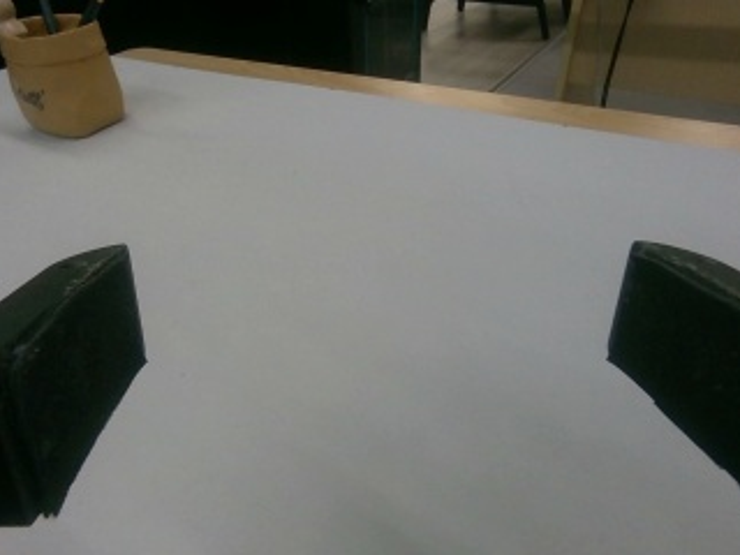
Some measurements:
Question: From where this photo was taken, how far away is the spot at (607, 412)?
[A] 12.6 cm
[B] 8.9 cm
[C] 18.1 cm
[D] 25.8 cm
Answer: [C] 18.1 cm

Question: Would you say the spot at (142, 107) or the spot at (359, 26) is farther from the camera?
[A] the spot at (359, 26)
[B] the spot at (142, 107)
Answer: [A] the spot at (359, 26)

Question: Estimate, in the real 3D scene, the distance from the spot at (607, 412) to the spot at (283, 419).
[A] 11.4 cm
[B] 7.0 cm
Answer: [A] 11.4 cm

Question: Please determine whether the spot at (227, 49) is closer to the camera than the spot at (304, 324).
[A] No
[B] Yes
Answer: [A] No

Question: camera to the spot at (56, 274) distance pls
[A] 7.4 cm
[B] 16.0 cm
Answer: [A] 7.4 cm

